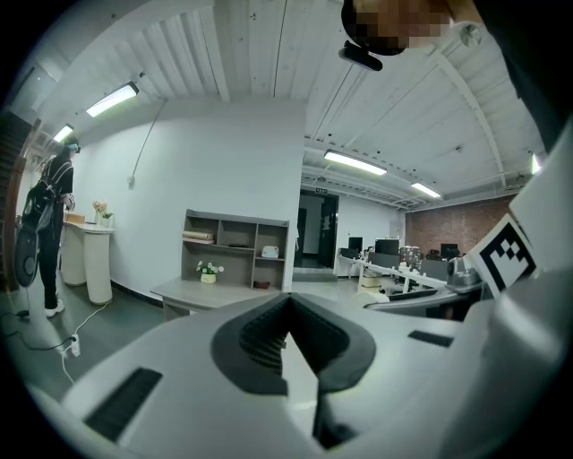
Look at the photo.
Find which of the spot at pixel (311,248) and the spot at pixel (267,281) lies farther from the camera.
the spot at pixel (311,248)

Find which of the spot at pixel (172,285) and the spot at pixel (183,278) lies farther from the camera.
the spot at pixel (183,278)

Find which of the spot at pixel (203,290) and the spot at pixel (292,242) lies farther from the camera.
the spot at pixel (292,242)

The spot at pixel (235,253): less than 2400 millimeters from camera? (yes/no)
yes

